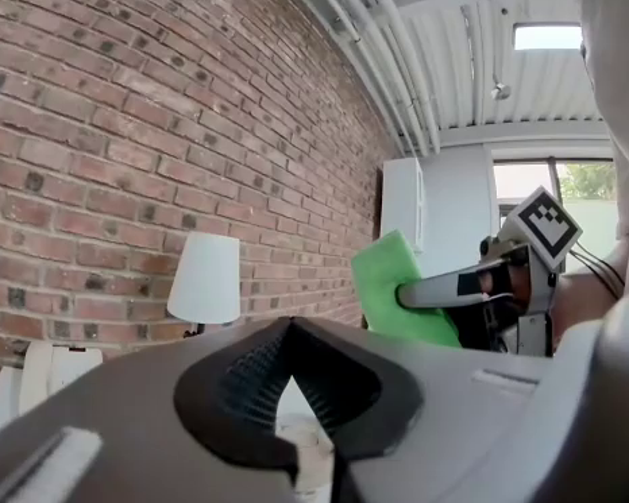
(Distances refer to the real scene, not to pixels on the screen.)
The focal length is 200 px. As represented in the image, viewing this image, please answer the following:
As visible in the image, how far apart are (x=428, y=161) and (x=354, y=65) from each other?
72.85 inches

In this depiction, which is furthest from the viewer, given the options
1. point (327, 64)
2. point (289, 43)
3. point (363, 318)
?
point (363, 318)

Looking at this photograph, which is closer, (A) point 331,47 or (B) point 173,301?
(B) point 173,301

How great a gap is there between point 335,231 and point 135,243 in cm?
89.8

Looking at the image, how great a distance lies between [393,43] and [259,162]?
1.745m

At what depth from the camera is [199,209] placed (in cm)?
48.2

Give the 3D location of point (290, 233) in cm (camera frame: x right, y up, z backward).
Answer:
(-9.3, 6.9, -80.0)

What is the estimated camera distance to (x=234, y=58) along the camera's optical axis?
1.520 feet

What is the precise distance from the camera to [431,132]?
1.925 metres

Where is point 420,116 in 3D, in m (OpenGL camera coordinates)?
(1.300, 1.541, -1.966)

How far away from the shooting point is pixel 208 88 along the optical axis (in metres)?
0.426

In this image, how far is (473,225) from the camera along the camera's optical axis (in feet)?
7.363

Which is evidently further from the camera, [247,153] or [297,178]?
[297,178]

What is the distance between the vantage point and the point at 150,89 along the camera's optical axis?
0.999 feet

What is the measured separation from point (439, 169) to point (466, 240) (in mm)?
1026

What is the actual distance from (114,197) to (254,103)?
53.5cm

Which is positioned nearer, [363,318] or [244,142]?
[244,142]

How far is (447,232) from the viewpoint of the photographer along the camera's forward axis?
2388 millimetres

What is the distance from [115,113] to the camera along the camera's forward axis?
0.261 meters

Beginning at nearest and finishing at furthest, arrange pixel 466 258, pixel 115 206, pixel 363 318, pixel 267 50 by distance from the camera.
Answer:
1. pixel 115 206
2. pixel 267 50
3. pixel 363 318
4. pixel 466 258

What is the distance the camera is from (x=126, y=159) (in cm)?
31.1

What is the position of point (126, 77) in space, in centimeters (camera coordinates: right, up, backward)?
(-43.5, 39.1, -24.7)

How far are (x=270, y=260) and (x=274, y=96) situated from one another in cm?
63.7
